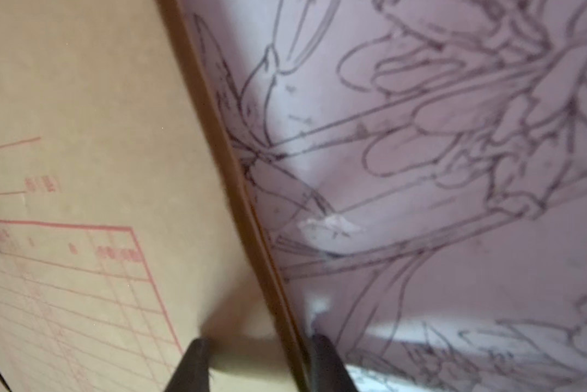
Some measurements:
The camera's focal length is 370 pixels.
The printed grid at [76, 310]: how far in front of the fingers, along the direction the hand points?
approximately 0.035 m
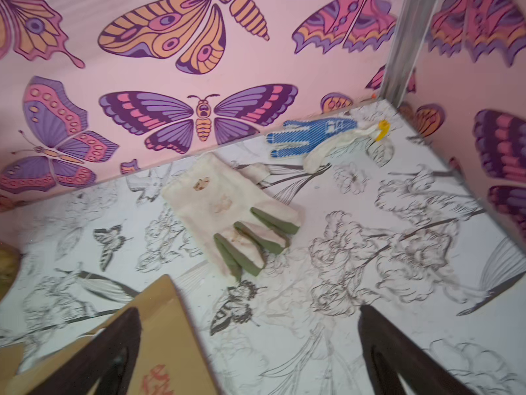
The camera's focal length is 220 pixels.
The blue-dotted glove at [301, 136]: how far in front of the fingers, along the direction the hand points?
approximately 0.367 m
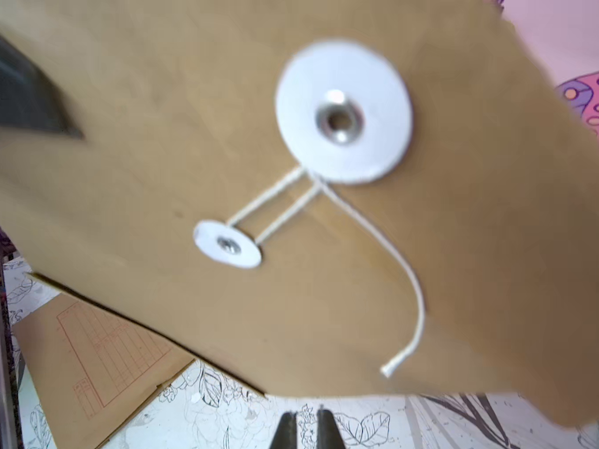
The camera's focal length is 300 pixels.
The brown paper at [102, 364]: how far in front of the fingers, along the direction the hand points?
approximately 0.226 m
